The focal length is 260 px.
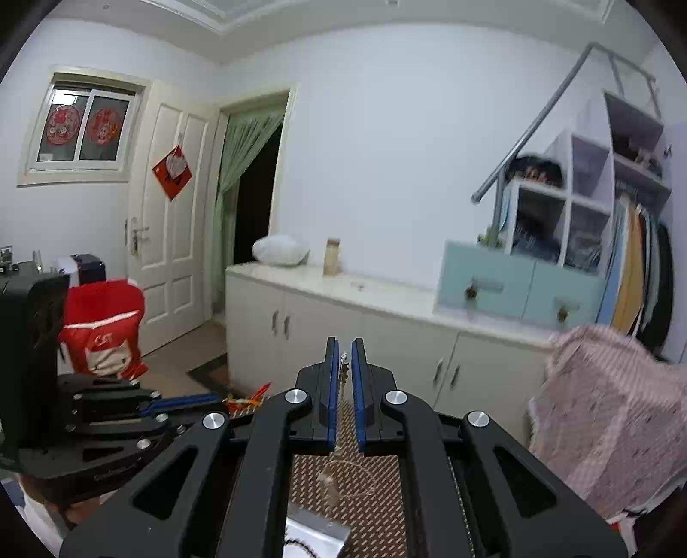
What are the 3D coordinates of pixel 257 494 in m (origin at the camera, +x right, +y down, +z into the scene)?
(-0.019, 0.047, 0.042)

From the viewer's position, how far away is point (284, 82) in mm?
1511

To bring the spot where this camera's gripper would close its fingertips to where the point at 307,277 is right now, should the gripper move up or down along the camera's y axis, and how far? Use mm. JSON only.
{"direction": "up", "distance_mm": 56}

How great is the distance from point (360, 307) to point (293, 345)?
0.386 meters

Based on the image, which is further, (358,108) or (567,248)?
(358,108)

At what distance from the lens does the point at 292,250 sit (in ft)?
4.861

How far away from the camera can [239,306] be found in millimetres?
1283

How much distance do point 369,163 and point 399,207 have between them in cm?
31.0

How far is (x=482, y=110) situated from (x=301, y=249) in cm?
131.5

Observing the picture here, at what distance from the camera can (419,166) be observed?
126.3 cm

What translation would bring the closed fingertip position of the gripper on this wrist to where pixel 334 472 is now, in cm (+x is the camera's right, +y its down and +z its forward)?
(-1.4, 26.7, 21.3)

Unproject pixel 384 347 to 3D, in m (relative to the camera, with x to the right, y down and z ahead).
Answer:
(0.163, 0.256, 0.998)

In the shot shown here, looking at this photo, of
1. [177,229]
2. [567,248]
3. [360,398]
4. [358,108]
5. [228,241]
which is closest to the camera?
[360,398]

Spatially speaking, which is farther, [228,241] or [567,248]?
[228,241]

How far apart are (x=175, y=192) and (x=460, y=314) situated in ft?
6.471

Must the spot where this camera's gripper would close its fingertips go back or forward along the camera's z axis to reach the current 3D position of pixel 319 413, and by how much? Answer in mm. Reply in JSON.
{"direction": "back", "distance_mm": 55}

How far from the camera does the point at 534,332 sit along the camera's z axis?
831 mm

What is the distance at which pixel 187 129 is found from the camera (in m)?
1.512

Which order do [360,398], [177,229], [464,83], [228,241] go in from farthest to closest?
[228,241] > [177,229] > [464,83] > [360,398]

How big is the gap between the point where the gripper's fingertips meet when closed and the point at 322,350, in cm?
102.6

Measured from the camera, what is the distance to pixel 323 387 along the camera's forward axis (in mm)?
85

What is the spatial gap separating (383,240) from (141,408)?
137.0 cm

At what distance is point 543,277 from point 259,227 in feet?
6.945

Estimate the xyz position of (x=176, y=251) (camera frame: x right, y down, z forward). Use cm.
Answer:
(-128.3, -22.5, 176.1)

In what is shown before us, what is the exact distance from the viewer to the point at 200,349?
1803 millimetres

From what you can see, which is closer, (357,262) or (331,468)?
(331,468)

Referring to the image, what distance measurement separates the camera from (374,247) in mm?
1436
